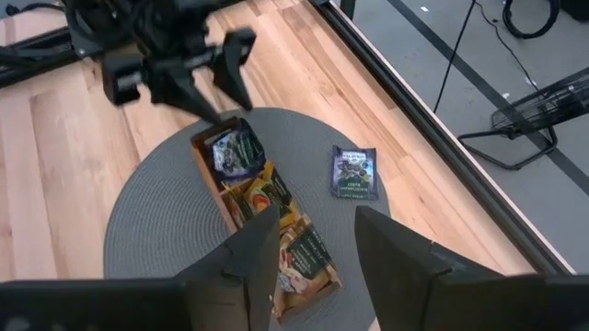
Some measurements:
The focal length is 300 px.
In the image, the sideways direction away from the dark blue sachet at (x=234, y=151) for the gripper is right.
The way the tray at (x=307, y=299) must go, vertically in the frame, to land at the dark blue sachet at (x=234, y=151) is up.
